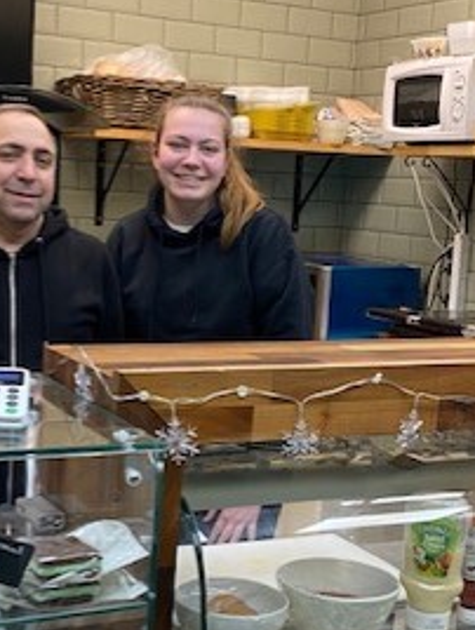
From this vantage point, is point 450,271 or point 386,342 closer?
point 386,342

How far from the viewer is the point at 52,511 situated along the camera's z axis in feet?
4.24

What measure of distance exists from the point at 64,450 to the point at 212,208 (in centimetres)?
163

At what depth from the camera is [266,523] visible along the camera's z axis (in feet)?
4.85

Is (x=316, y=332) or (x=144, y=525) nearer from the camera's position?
(x=144, y=525)

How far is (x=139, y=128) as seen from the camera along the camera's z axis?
442cm

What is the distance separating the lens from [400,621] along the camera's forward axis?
4.90 feet

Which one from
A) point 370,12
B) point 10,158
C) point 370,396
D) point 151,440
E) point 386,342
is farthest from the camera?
point 370,12

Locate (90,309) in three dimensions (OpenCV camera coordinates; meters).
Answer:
(-0.33, -0.01, 2.51)

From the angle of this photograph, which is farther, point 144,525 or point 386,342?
point 386,342

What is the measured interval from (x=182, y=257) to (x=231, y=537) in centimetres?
137

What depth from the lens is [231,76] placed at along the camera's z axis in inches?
212

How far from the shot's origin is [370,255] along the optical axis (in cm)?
551

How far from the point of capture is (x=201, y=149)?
2628 millimetres

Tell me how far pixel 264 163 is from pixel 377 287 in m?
0.89

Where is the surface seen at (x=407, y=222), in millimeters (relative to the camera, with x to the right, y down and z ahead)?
(781, -422, 5278)

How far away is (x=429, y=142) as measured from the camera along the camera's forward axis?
14.0ft

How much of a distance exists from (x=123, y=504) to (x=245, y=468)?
0.77ft

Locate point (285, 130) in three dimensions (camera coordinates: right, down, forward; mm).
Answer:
(196, -759, 4752)

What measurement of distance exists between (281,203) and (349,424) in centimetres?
419

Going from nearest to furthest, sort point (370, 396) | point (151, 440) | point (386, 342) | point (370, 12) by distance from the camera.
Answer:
point (151, 440)
point (370, 396)
point (386, 342)
point (370, 12)

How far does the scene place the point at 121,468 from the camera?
4.13 feet

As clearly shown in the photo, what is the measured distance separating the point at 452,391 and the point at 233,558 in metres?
0.35
